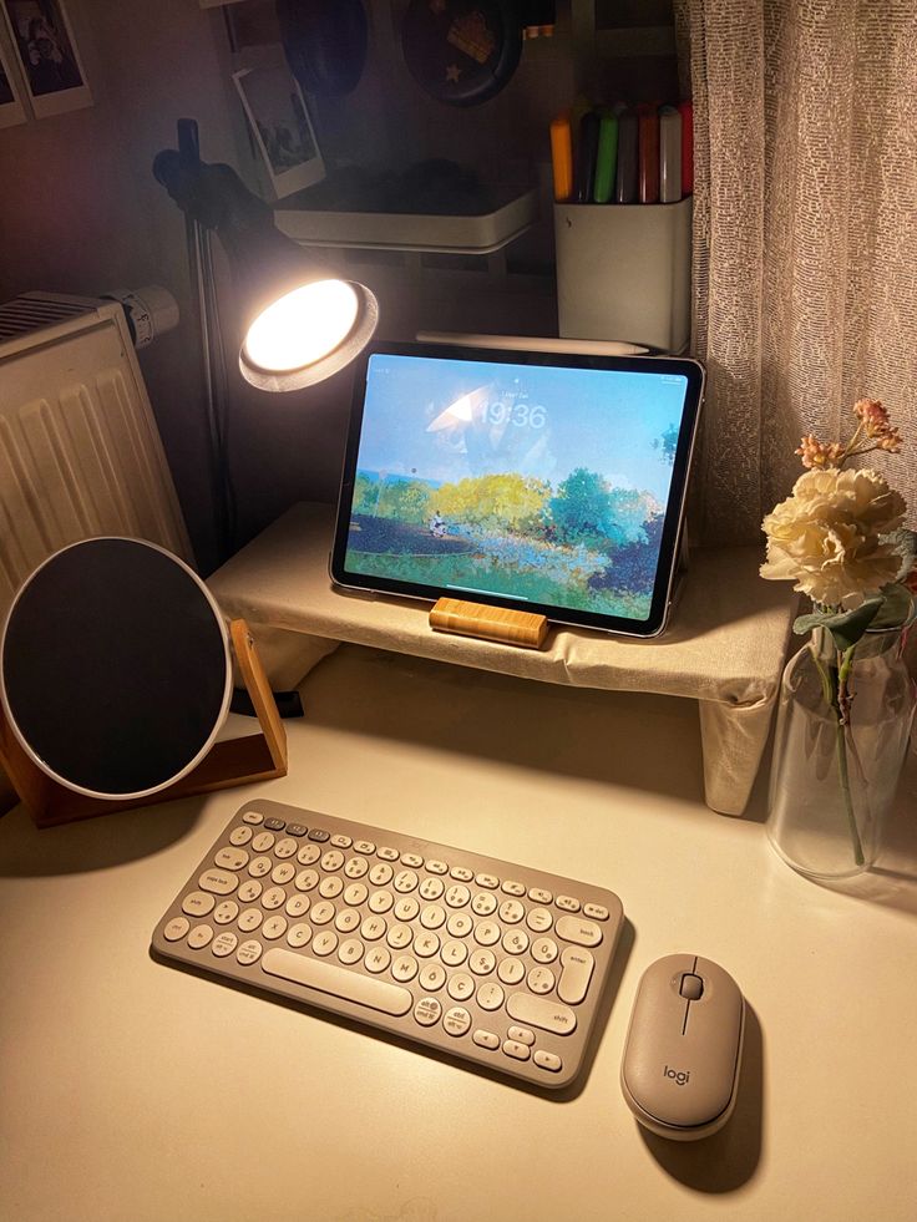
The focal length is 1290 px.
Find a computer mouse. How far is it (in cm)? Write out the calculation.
Pixel: (683, 1046)
Edges: (675, 1139), (690, 954)
Size in the image = sqrt((690 - 675)^2 + (1139 - 954)^2) = 186 px
Actual size: about 10.5 cm
Depth = focal length * actual size / size in the image = 1290 * 10.5 / 186 = 72.8 cm
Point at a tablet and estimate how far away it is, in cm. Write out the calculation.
Pixel: (518, 480)
Edges: (344, 470), (683, 490)
Size in the image = sqrt((683 - 344)^2 + (490 - 470)^2) = 340 px
Actual size: about 23.9 cm
Depth = focal length * actual size / size in the image = 1290 * 23.9 / 340 = 90.7 cm
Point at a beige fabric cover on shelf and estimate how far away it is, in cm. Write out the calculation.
Pixel: (672, 664)
Edges: (213, 574), (776, 679)
Size in the image = sqrt((776 - 213)^2 + (679 - 574)^2) = 573 px
Actual size: about 39.5 cm
Depth = focal length * actual size / size in the image = 1290 * 39.5 / 573 = 88.9 cm
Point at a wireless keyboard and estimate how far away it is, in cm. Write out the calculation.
Pixel: (403, 936)
Edges: (190, 880), (601, 992)
Size in the image = sqrt((601 - 190)^2 + (992 - 880)^2) = 426 px
Actual size: about 27.0 cm
Depth = focal length * actual size / size in the image = 1290 * 27.0 / 426 = 81.8 cm
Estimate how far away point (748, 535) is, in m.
0.95
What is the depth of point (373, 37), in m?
0.93
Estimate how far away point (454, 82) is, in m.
0.90
